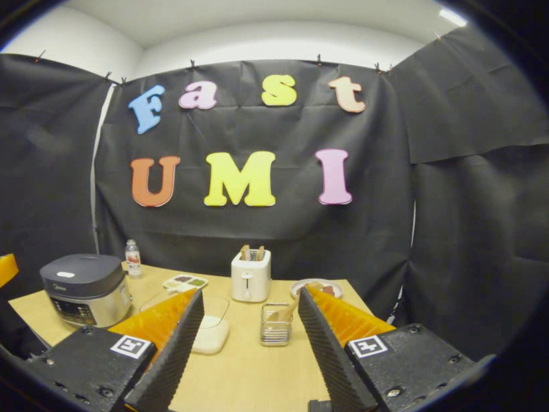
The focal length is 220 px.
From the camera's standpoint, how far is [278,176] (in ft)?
3.451

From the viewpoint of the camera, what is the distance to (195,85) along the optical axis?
1093mm

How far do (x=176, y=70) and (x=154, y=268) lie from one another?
1.479 metres

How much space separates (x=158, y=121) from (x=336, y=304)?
4.537 feet

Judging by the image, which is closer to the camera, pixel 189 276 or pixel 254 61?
pixel 189 276

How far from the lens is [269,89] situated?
1102 millimetres

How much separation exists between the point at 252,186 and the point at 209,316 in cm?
72.0

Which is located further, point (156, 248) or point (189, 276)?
point (156, 248)

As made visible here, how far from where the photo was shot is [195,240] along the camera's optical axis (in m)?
1.026

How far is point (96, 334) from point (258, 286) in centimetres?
66.9

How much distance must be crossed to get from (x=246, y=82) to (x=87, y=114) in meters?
1.071

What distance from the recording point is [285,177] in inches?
41.27

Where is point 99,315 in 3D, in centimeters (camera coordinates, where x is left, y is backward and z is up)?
(39.6, -30.5, -29.5)

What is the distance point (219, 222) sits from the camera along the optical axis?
1037mm

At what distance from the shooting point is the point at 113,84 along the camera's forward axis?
985 millimetres

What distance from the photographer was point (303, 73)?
3.633ft

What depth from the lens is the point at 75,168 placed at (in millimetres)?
818

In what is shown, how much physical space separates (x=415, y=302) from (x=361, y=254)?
0.456m

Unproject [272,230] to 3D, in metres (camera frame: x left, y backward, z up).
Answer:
(0.010, -1.026, -0.134)

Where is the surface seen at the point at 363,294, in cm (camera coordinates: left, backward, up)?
(-49.9, -99.6, -53.7)
